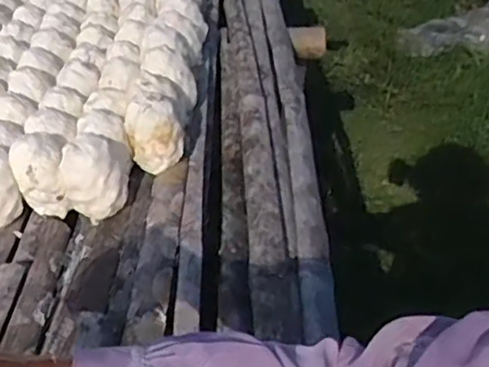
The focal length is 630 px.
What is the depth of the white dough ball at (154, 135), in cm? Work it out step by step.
Edge pixels: (155, 96), (155, 175)
Physical size ≈ 11.4 cm
Size in pixels = 175 - 96 = 79 px
Depth = focal length * physical size / size in pixels = 630 * 11.4 / 79 = 90.9 cm
